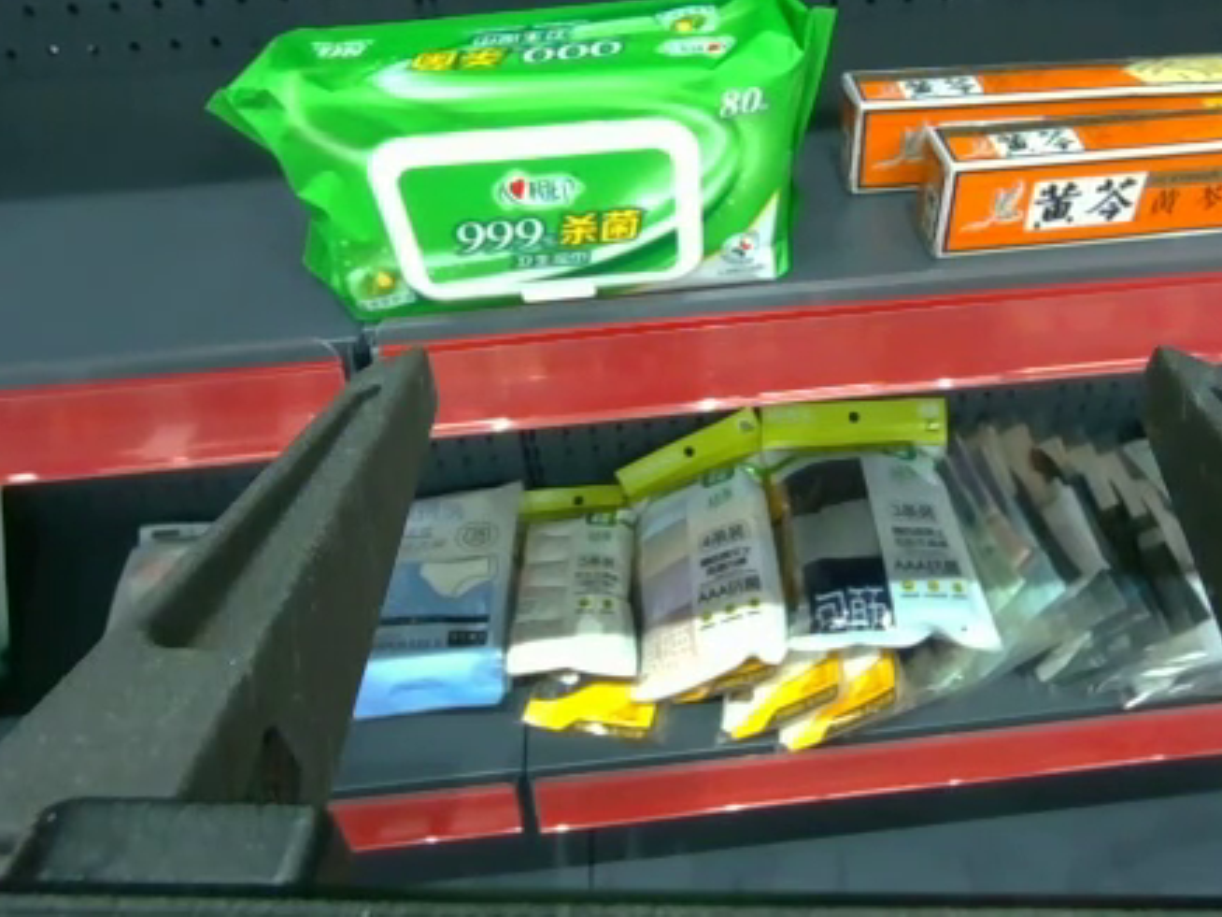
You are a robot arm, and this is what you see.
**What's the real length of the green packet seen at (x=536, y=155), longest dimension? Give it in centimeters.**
18.8 cm

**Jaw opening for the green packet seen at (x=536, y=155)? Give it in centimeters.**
10.9 cm

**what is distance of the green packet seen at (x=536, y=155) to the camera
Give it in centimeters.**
31.6 cm

